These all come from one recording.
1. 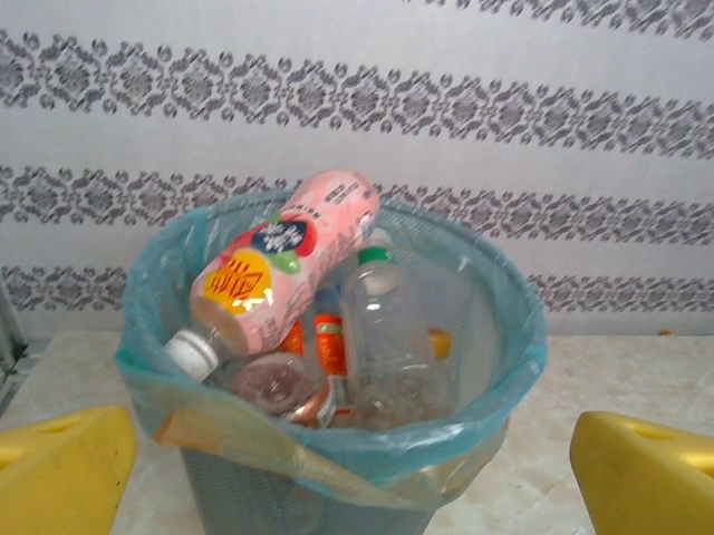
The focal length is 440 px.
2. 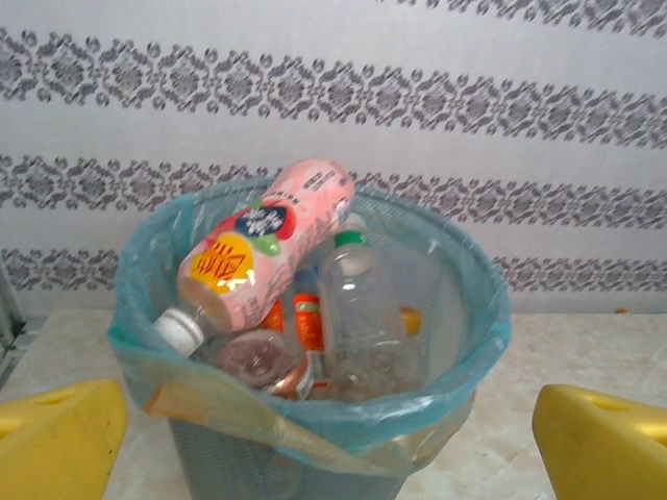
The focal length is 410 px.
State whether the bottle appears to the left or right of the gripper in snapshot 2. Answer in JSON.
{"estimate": "left"}
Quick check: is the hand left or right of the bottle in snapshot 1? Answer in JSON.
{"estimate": "right"}
